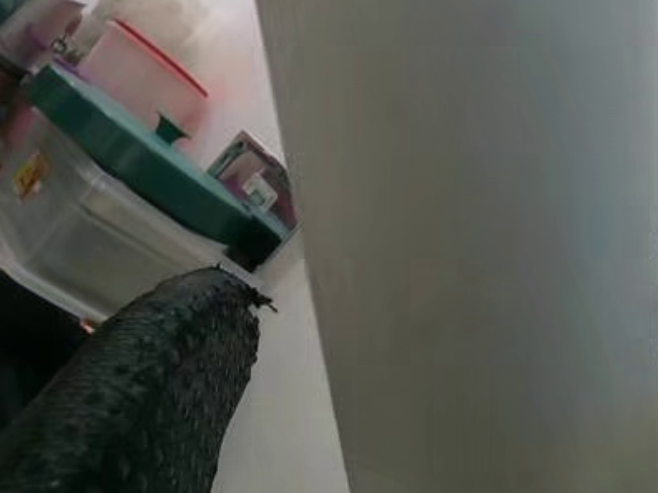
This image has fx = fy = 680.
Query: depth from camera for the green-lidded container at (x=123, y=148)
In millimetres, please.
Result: 679 millimetres
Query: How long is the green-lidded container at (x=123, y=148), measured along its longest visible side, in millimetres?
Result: 299 millimetres
